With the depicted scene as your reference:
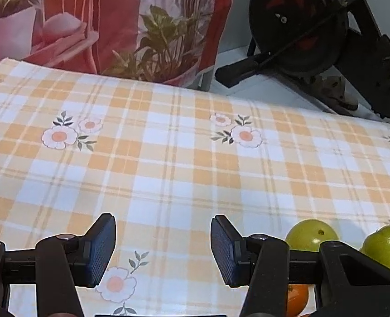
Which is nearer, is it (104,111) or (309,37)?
(104,111)

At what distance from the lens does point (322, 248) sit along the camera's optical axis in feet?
0.32

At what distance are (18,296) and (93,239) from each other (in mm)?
160

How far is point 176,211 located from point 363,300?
0.24 metres

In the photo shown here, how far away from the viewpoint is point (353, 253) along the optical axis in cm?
9.2

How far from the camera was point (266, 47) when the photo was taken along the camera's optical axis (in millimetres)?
1430

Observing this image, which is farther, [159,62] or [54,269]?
[159,62]

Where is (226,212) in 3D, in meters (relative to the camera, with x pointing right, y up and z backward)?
(0.030, -0.050, -0.312)

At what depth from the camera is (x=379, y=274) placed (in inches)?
3.02

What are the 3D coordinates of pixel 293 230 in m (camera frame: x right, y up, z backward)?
(0.083, -0.060, -0.271)

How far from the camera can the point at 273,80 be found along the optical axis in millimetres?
1478

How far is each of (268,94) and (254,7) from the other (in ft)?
1.28

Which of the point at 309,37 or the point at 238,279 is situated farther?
the point at 309,37

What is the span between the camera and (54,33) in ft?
1.72

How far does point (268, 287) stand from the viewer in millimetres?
77

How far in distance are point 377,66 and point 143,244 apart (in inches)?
45.53

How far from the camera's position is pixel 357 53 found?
113.6 cm
